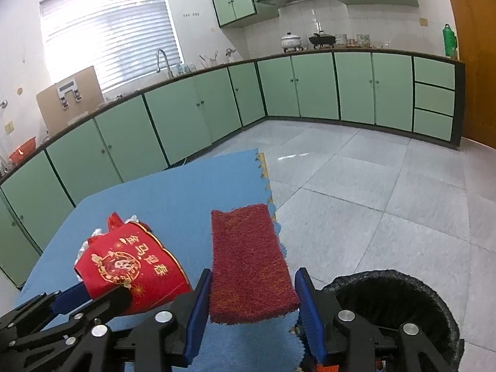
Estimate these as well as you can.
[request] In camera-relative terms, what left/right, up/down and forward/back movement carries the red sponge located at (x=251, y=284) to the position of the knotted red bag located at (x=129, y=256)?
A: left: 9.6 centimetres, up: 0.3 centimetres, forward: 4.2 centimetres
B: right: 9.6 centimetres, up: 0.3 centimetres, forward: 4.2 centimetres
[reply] A
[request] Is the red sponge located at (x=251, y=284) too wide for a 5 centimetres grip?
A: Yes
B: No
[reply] B
